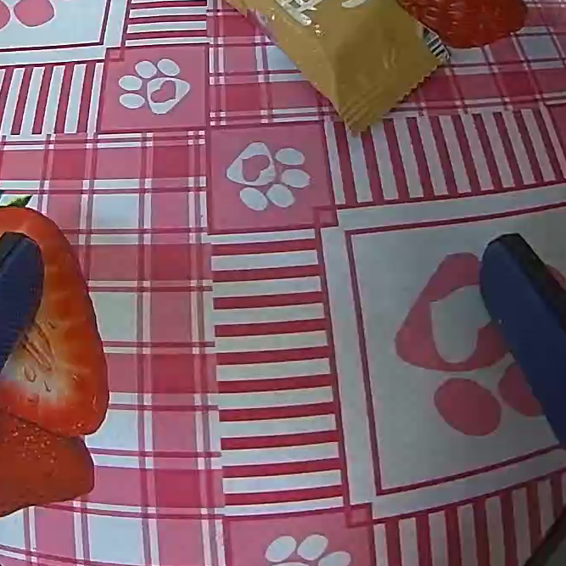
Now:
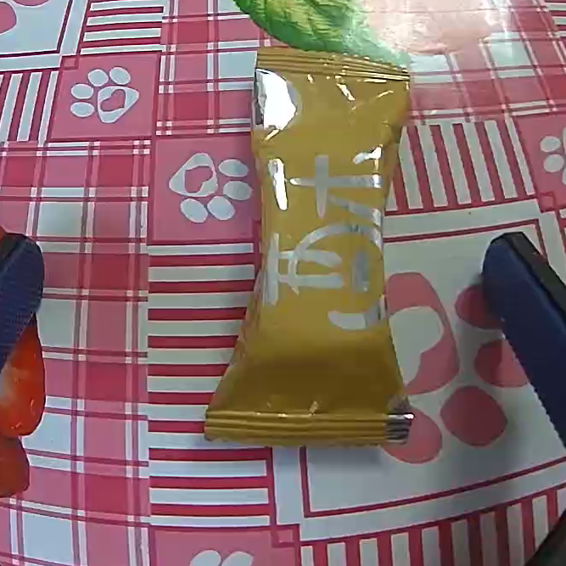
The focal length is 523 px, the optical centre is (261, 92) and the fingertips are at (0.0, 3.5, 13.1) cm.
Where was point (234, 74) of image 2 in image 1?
[284, 66]
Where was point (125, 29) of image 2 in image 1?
[169, 21]
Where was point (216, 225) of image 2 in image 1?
[277, 212]
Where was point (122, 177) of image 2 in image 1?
[178, 168]
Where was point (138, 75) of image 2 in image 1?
[187, 66]
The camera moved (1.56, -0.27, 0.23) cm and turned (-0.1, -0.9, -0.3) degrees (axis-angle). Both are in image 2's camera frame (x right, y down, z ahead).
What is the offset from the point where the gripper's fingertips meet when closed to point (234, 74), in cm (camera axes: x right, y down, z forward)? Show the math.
Match in image 1: (284, 66)
Lens distortion: small
Without the rotation = (284, 66) rotated by (0.1, 0.9, 0.3) degrees = (292, 65)
Parallax in x = 292 − 234 = 58 px
Pixels from centre = 292 − 261 = 31 px
Depth = (focal length × move right − pixels from centre × move ahead) / parallax = (523 × 1.56 − 31 × 0.23) / 58 = (815.88 − 7.13) / 58 = 808.75 / 58 = 13.9 cm
Right of the camera = (x − centre x) × depth / focal length = (234 − 261) × 13.9 / 523 = -0.7 cm
Down from the camera = (y − centre y) × depth / focal length = (74 − 92) × 13.9 / 523 = -0.5 cm
Offset = (right, down, depth) − fingertips = (-0.7, -0.5, 13.9) − (0.0, 3.5, 13.1) = (-0.7, -4.0, 0.8) cm
Is that point where the fingertips would close? no
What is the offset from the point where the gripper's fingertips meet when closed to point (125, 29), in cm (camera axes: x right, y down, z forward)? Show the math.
Match in image 1: (169, 21)
Lens distortion: small
Without the rotation = (169, 21) rotated by (0.1, 0.9, 0.3) degrees = (178, 20)
Parallax in x = 178 − 125 = 53 px
Pixels from centre = 178 − 261 = -83 px
Depth = (focal length × move right − pixels from centre × move ahead) / parallax = (523 × 1.56 − (-83) × 0.23) / 53 = (815.88 − (-19.09)) / 53 = 834.97 / 53 = 15.8 cm
Right of the camera ≈ -4.3 cm
Down from the camera ≈ -2.0 cm
Offset = (right, down, depth) − fingertips = (-4.3, -2.0, 15.8) − (0.0, 3.5, 13.1) = (-4.3, -5.5, 2.7) cm
Is that point where the fingertips would close? no
